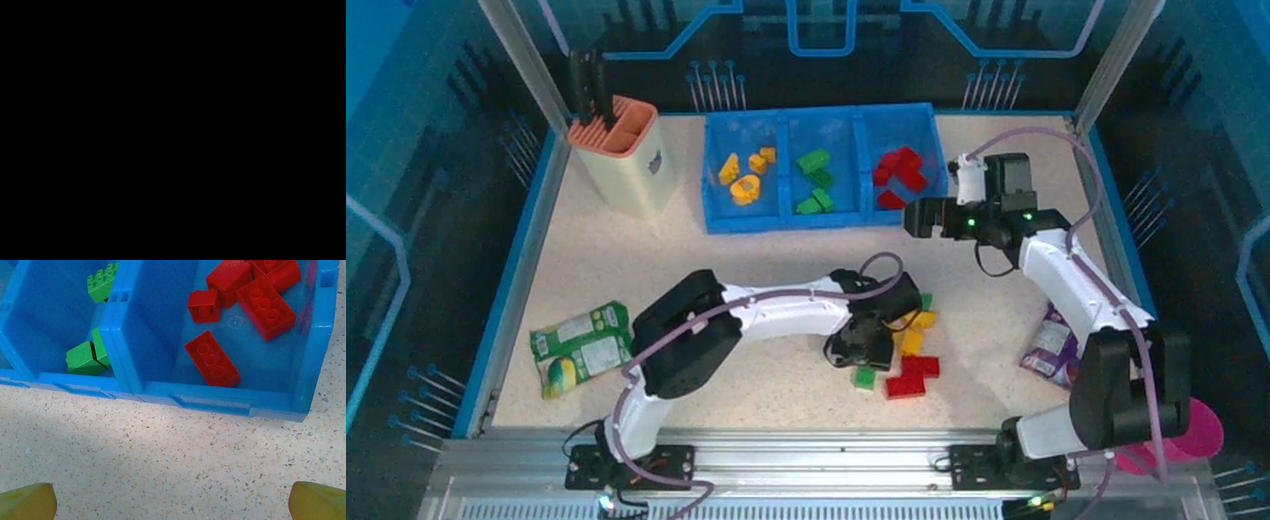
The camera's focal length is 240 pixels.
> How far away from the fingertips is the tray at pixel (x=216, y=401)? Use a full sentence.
Distance from the claw tips to the tray at pixel (x=216, y=401) is estimated at 0.126 meters.
